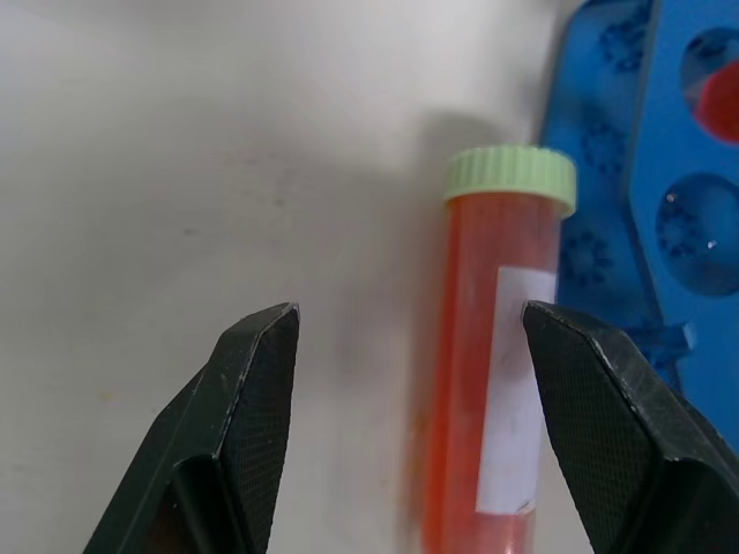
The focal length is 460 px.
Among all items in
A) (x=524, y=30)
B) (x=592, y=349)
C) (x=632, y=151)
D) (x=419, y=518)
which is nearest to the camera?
(x=592, y=349)

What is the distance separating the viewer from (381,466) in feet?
0.410

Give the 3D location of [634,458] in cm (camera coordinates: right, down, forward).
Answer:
(3.7, 2.5, 6.2)

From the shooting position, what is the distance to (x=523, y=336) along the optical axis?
10.8 centimetres

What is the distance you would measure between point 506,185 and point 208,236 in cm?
7.8

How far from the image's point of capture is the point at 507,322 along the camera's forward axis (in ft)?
0.359

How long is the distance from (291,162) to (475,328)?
0.067m

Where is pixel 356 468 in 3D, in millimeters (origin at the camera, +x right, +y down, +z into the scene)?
(-4, 52, 123)

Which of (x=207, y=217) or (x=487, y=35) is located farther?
(x=487, y=35)

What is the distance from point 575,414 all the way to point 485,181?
6.2cm

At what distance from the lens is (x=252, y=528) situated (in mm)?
66

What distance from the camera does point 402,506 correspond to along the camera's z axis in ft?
0.412

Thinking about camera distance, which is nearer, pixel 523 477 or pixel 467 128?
pixel 523 477

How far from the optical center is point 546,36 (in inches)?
6.02

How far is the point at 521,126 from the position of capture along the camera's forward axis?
0.146m

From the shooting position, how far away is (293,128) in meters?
0.127

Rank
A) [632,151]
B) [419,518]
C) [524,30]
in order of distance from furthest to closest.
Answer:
1. [524,30]
2. [419,518]
3. [632,151]

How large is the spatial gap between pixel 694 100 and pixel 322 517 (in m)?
0.145

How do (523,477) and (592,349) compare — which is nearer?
(592,349)

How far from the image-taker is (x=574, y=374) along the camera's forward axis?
78 mm

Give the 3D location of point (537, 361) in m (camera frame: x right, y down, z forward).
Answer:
(0.038, 0.019, 0.102)

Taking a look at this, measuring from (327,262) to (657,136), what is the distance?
8.7 centimetres

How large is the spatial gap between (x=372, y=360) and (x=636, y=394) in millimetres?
73
